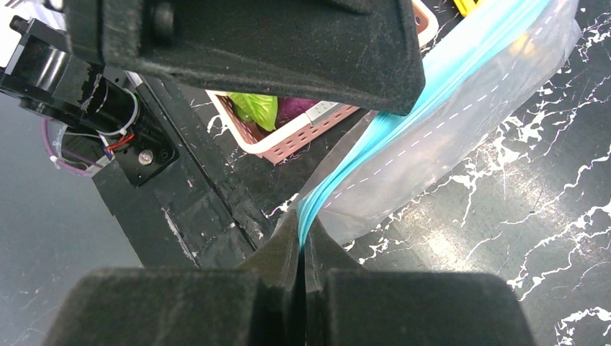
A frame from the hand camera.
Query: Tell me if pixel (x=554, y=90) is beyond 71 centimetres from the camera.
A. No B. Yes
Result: A. No
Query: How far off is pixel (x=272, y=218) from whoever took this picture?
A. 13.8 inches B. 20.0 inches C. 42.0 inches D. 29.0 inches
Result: A. 13.8 inches
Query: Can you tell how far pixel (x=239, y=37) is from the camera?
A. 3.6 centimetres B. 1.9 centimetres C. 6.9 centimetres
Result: C. 6.9 centimetres
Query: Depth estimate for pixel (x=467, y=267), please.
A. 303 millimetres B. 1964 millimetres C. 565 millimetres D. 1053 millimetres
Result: A. 303 millimetres
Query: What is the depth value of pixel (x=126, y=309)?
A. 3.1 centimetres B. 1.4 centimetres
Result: A. 3.1 centimetres
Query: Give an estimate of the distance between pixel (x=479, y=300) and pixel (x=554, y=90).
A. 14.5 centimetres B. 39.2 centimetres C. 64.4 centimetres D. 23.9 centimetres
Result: B. 39.2 centimetres
